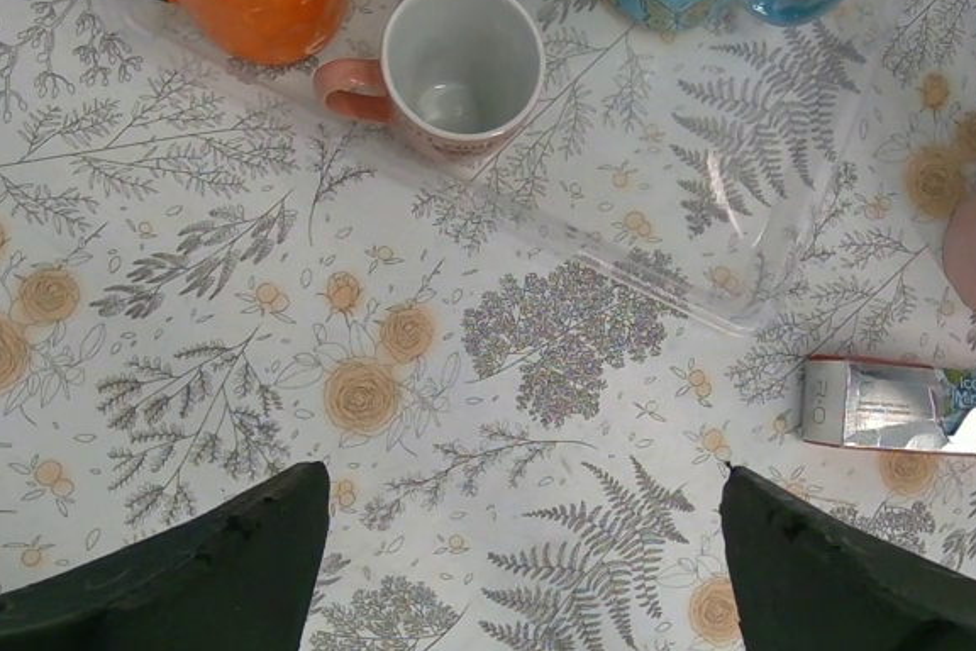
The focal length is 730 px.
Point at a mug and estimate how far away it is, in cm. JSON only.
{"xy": [449, 85], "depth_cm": 38.9}
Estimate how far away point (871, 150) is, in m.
0.438
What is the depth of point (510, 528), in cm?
40.2
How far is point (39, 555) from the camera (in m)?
0.361
